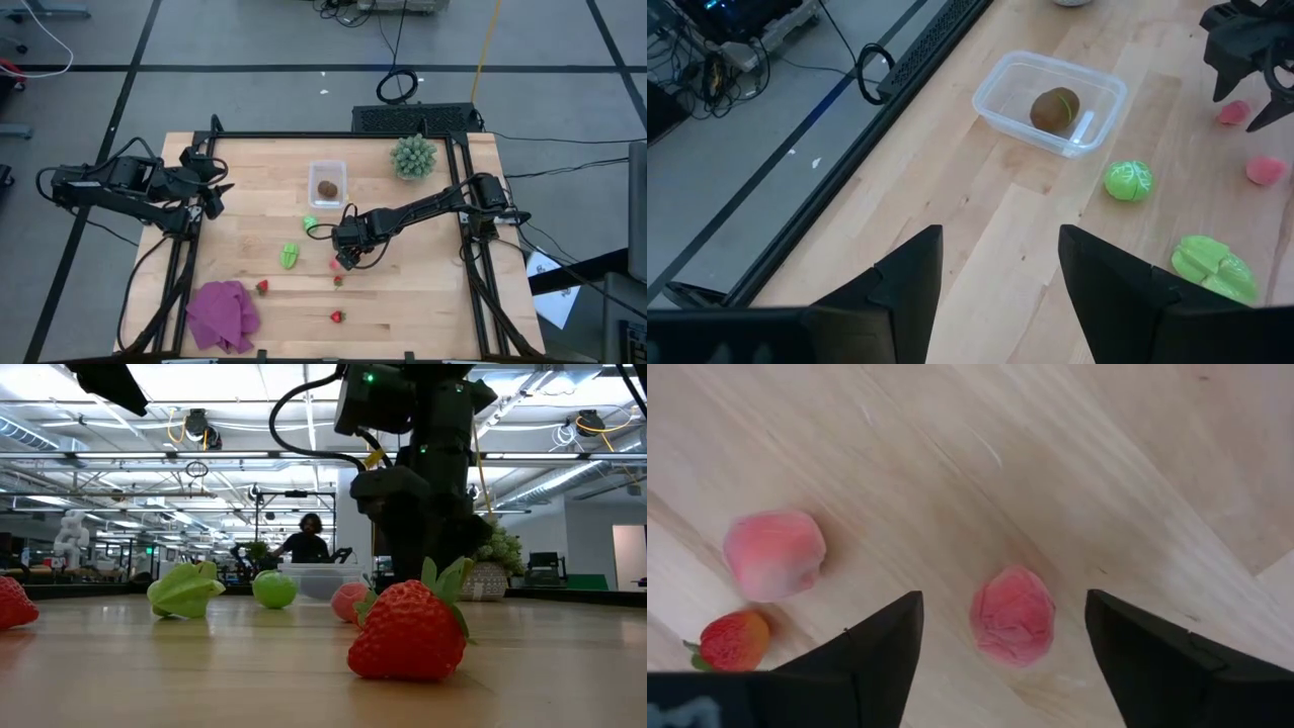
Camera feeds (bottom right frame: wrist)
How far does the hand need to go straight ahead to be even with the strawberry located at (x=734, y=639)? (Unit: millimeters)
8 mm
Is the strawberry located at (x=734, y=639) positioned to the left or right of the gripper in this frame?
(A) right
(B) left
(B)
